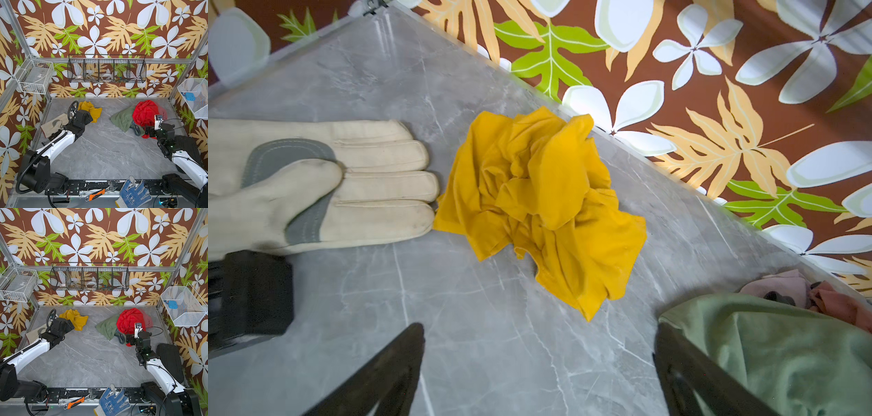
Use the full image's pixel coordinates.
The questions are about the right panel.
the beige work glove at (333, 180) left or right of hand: left
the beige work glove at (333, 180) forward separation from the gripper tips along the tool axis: 15.4cm
